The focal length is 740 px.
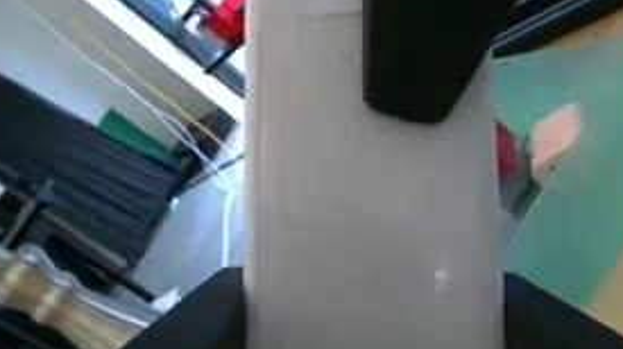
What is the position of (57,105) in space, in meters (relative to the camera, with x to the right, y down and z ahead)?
(-1.858, -0.503, 5.315)

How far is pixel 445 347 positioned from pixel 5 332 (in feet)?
11.70

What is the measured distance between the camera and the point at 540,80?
1.717 feet

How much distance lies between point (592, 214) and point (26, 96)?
5344 millimetres

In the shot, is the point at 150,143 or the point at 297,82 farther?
the point at 150,143

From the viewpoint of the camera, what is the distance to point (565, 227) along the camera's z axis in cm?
39.0

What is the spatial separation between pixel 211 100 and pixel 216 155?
0.43m

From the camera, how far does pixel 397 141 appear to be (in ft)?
0.33

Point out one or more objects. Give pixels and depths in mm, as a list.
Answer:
- block (379, 245): 97 mm

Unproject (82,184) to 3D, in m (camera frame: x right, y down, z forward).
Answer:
(-1.582, 0.072, 5.024)

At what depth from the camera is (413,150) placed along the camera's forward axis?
10.1 centimetres

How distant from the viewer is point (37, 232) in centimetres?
333.0

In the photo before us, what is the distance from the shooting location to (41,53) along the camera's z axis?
5.21 m

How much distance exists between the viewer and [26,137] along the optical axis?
5034 mm

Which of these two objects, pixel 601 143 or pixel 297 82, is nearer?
pixel 297 82

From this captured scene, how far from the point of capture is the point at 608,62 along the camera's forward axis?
465 mm
